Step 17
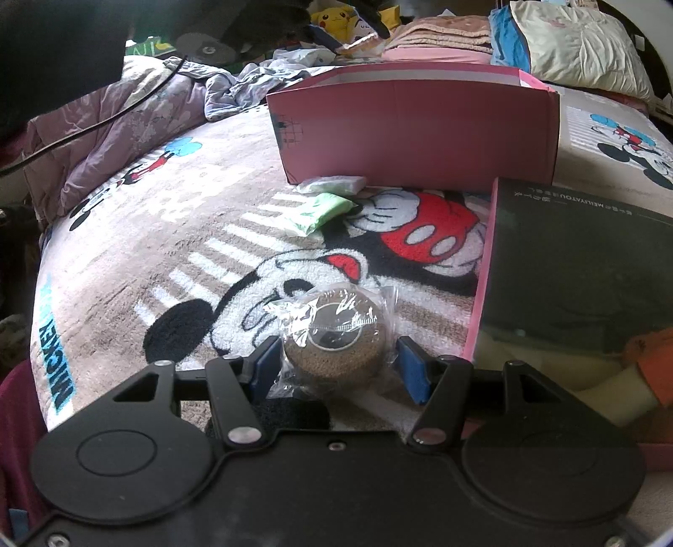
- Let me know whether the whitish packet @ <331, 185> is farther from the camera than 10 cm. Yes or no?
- yes
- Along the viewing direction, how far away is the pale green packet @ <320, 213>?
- about 24.7 cm
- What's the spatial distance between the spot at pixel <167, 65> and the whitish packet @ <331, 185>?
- about 91.7 cm
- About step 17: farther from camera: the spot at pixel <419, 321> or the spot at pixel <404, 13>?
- the spot at pixel <404, 13>
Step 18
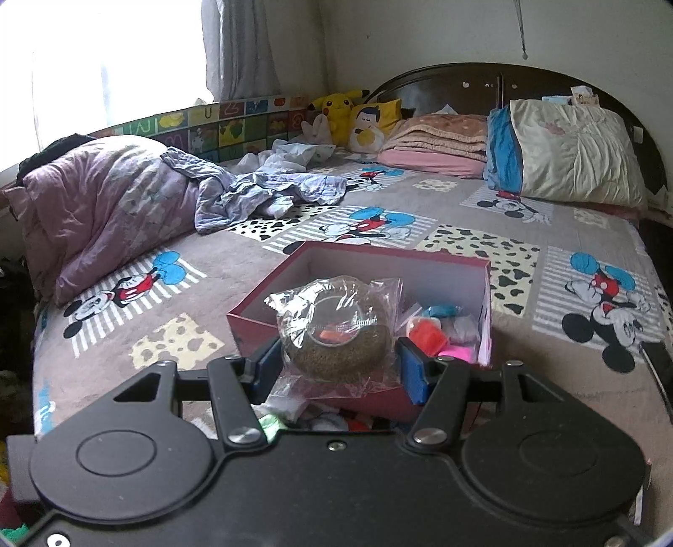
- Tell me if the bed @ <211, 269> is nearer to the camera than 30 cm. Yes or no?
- no
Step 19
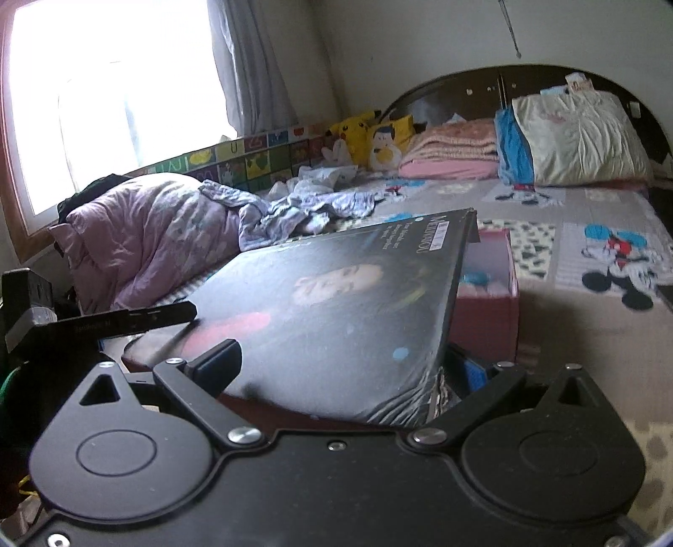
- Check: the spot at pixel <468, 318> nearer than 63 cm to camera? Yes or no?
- yes
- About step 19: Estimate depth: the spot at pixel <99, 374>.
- about 6.7 cm
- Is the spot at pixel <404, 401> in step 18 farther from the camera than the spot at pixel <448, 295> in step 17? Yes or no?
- yes
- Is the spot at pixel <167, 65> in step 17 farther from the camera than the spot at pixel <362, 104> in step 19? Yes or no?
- no
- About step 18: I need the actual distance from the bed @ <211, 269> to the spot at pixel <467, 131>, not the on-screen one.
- about 115.9 cm
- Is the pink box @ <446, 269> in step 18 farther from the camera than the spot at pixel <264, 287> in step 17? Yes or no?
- yes
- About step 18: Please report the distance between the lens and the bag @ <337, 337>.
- about 12.2 cm
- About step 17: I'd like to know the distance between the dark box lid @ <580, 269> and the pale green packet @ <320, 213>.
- about 19.1 cm
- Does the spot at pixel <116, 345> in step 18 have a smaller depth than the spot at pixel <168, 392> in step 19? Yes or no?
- no
